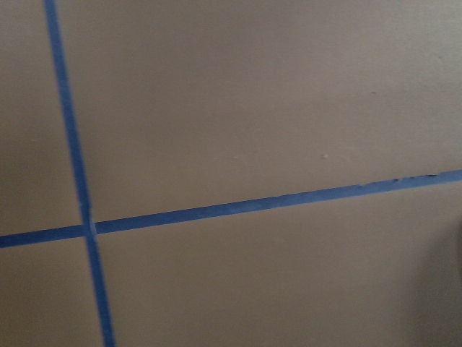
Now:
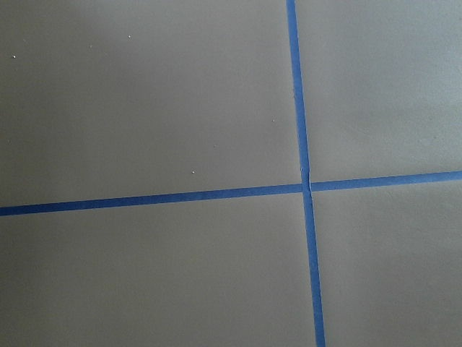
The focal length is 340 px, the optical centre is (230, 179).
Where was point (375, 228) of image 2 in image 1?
[183, 276]
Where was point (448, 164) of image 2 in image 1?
[273, 185]
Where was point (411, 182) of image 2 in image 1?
[227, 212]
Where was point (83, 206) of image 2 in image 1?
out of view
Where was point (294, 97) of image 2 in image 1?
[63, 107]
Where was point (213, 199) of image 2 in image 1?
out of view
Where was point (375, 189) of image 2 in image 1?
[179, 224]
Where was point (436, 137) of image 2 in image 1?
[256, 151]
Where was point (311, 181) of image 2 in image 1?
[95, 221]
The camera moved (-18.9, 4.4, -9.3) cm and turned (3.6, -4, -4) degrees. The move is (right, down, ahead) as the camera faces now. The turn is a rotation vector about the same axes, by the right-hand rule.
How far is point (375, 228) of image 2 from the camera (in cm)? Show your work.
Same point in image 1: (183, 276)
Lens distortion: small
Corrected for the turn = (183, 276) rotated by (-3.6, 4, 4) degrees = (199, 296)
Disparity in x = 199 − 375 = -176 px
Pixels from centre = 199 − 230 = -31 px
Depth = (focal length × move right − pixels from centre × move ahead) / disparity = (340 × (-18.9) − (-31) × (-9.3)) / (-176) = (-6426 − 288.3) / (-176) = -6714.3 / (-176) = 38.1 cm
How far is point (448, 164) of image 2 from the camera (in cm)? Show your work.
Same point in image 1: (273, 185)
Lens distortion: small
Corrected for the turn = (273, 185) rotated by (-3.6, 4, 4) degrees = (296, 210)
Disparity in x = 296 − 448 = -152 px
Pixels from centre = 296 − 230 = 66 px
Depth = (focal length × move right − pixels from centre × move ahead) / disparity = (340 × (-18.9) − 66 × (-9.3)) / (-152) = (-6426 − (-613.8)) / (-152) = -5812.2 / (-152) = 38.2 cm
